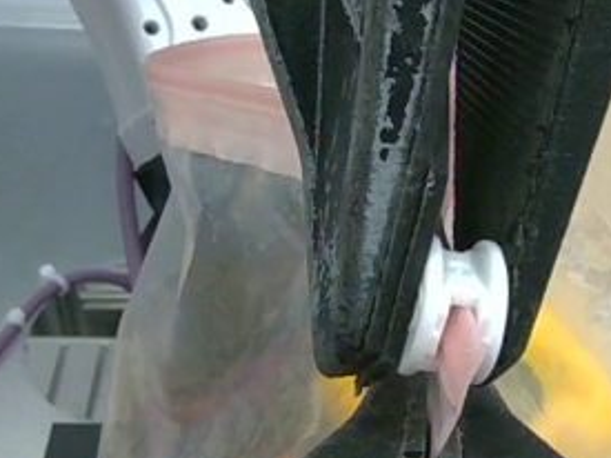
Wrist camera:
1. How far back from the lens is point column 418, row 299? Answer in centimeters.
Approx. 10.4 cm.
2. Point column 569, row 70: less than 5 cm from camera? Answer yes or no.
No.
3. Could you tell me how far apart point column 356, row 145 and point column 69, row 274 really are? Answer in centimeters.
Approx. 43.5 cm.
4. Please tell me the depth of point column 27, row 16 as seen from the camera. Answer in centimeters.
Approx. 67.6 cm.
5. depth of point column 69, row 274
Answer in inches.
Approx. 20.3 in.
